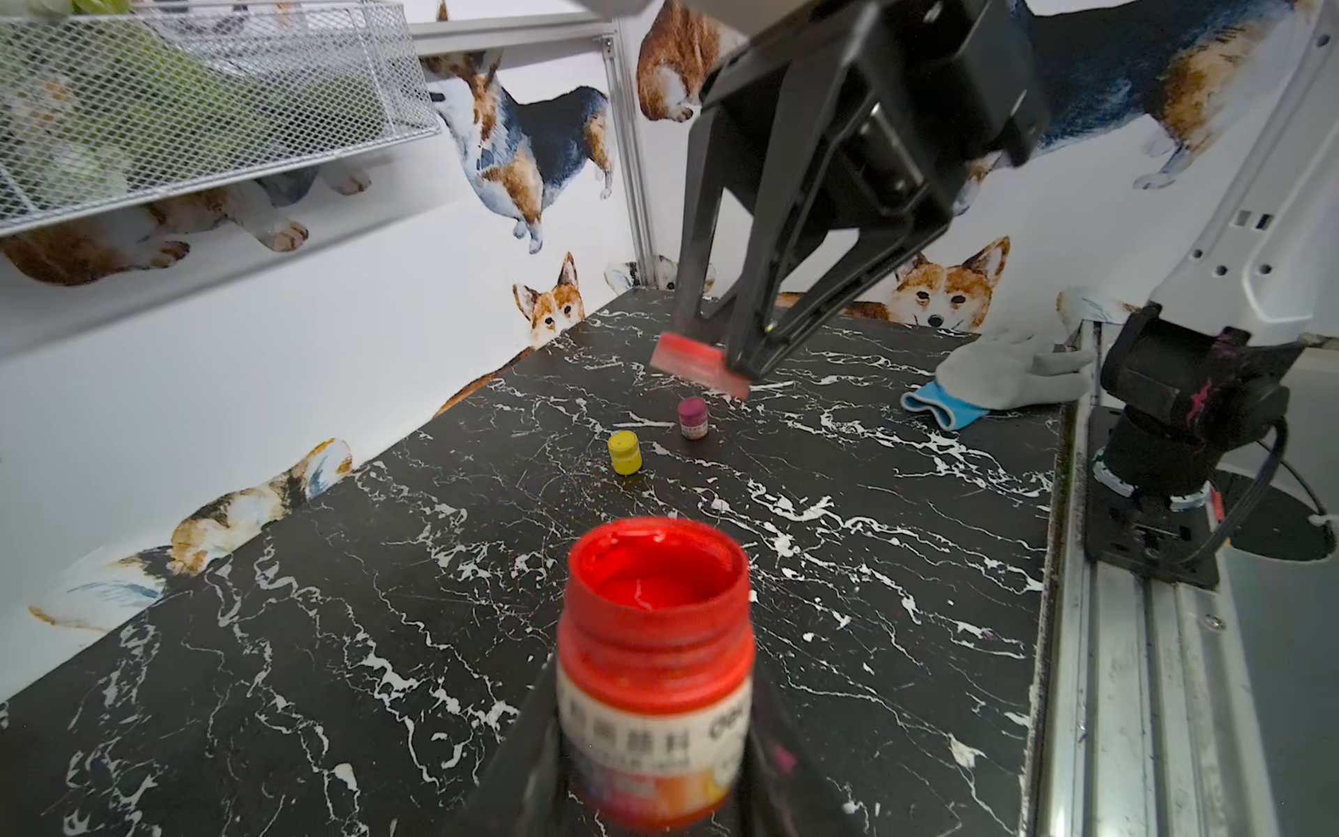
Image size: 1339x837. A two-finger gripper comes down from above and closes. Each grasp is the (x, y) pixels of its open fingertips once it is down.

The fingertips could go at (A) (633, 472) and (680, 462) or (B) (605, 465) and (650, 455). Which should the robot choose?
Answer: B

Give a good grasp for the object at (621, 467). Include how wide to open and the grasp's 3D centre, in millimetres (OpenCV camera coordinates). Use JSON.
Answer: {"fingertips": [[605, 467], [650, 455]], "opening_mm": 52, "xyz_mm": [-31, 56, 522]}

